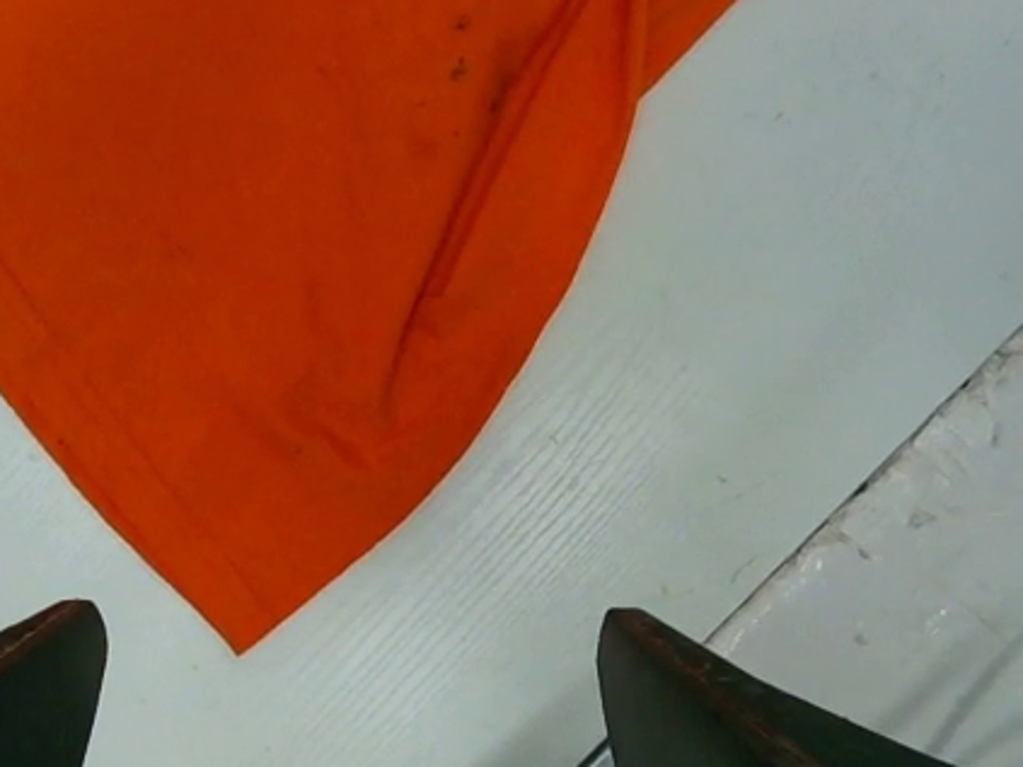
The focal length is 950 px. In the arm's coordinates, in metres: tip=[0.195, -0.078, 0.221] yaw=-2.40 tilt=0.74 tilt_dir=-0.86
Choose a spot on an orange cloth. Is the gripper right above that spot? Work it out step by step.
Orange cloth: at (245, 194)
Where the gripper would land: (358, 486)
Offset right in the image ≈ -0.039 m
Offset up in the image ≈ 0.104 m
Image right, in the arm's axes = (cos(yaw), sin(yaw)) = (cos(-2.40), sin(-2.40)) = (-0.737, -0.675)
Image up, in the arm's axes = (-sin(yaw), cos(yaw)) = (0.675, -0.737)
Move = offset right × image right + offset up × image up = -0.039 × (-0.737, -0.675) + 0.104 × (0.675, -0.737) = (0.099, -0.050) m
Goal = tip + move = (0.195, -0.078) + (0.099, -0.050) = (0.294, -0.128) m
Distance to move = √(0.099² + (-0.050)²) = 0.111 m
Lined up (within 0.02 m)? 0.111 ≥ 0.02, so no
